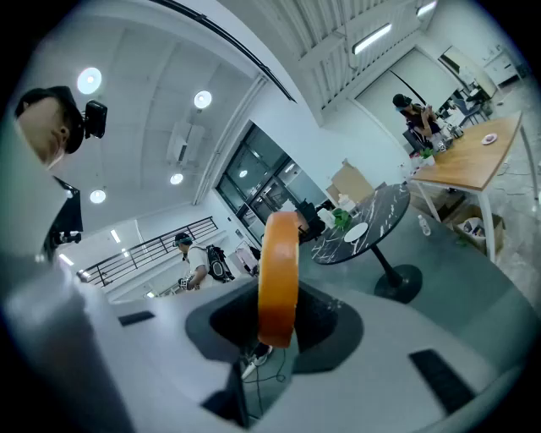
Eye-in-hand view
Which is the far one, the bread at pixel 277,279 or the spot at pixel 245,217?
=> spot at pixel 245,217
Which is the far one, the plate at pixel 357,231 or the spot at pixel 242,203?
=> spot at pixel 242,203
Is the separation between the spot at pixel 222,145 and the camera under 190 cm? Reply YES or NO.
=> NO.
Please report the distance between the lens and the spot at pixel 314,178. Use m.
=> 3.505
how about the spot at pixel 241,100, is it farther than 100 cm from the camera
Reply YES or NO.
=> YES.
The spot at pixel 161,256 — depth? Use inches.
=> 135.8
